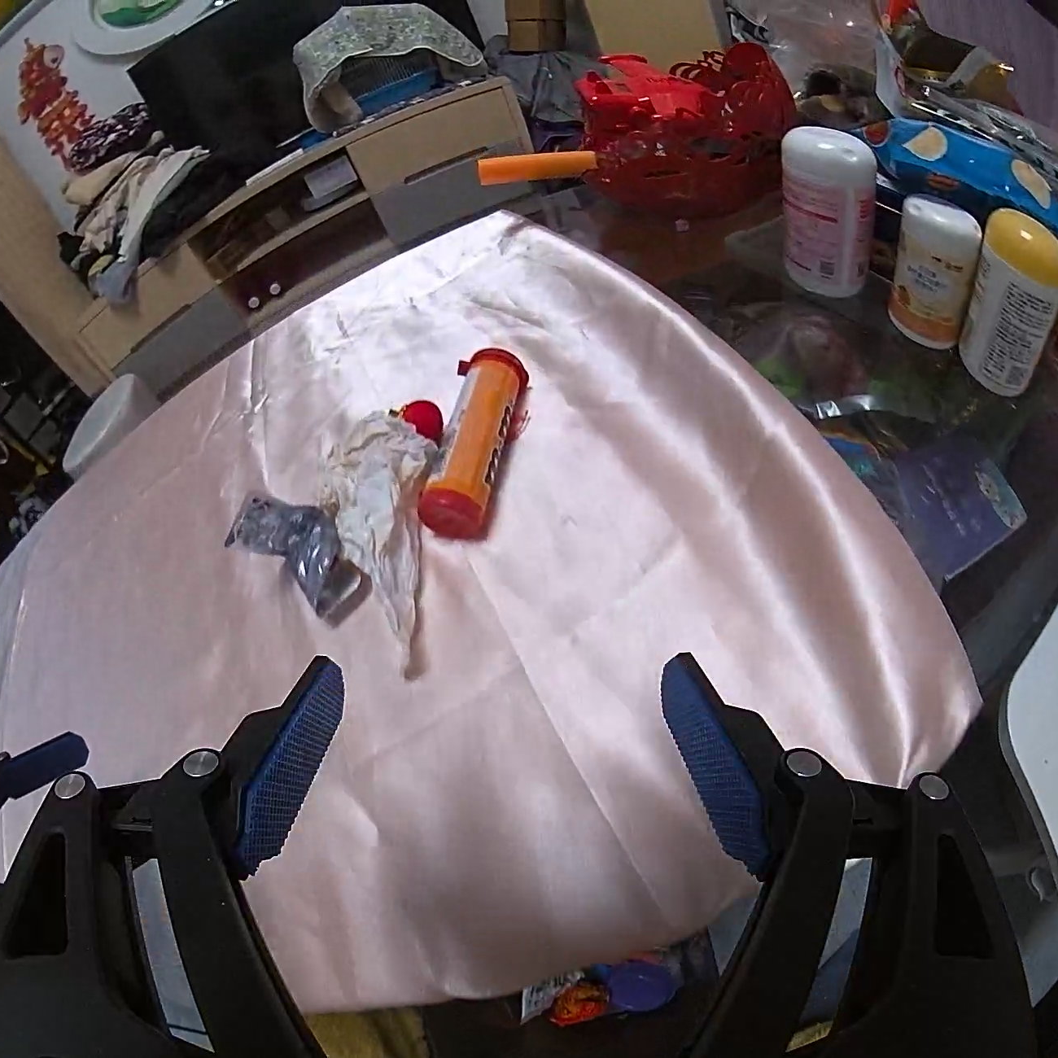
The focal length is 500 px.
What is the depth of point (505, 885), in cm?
14.0
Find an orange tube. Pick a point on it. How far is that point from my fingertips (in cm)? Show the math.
Where the fingertips would meet: pixel (502, 673), depth ≈ 12.9 cm
Orange tube: pixel (451, 504), depth ≈ 20.5 cm
Ahead = object depth - fingertip depth = 20.5 - 12.9 = 7.6 cm
Right of the fingertips ≈ -2.0 cm
Down from the fingertips ≈ -4.9 cm
Total distance = √(ahead² + right² + down²) = √(7.6² + (-2.0)² + (-4.9)²) = 9.3 cm
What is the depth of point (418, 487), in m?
0.216
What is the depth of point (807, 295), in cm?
25.7
